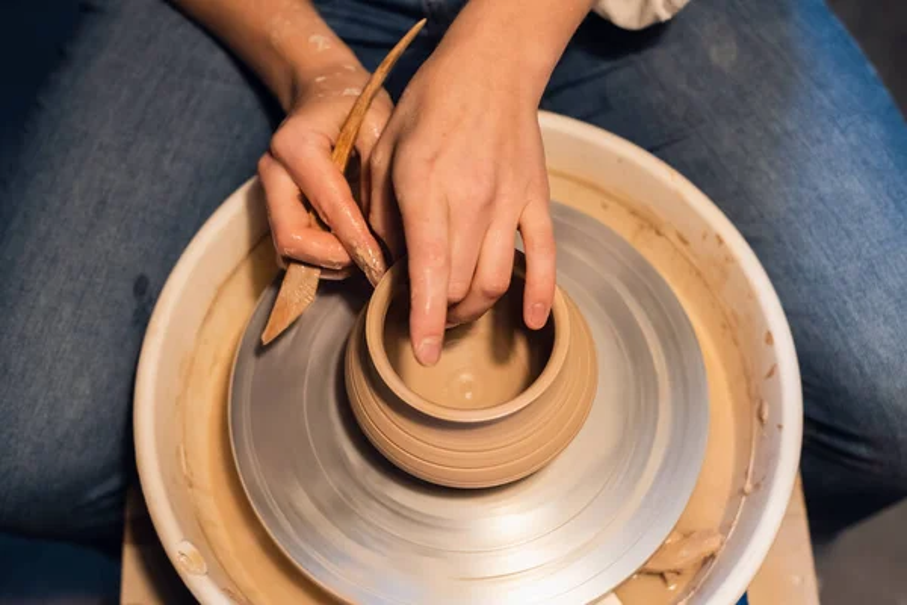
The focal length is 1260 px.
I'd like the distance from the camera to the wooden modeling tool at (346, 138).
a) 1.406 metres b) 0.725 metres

b) 0.725 metres

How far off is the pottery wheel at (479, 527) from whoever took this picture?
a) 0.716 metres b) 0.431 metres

a) 0.716 metres

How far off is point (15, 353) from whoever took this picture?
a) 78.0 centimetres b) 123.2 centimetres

a) 78.0 centimetres

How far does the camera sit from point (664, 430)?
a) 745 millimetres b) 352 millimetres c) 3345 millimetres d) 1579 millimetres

a) 745 millimetres

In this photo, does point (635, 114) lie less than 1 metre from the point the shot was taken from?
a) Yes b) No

a) Yes

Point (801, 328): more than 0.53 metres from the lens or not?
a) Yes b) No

a) Yes

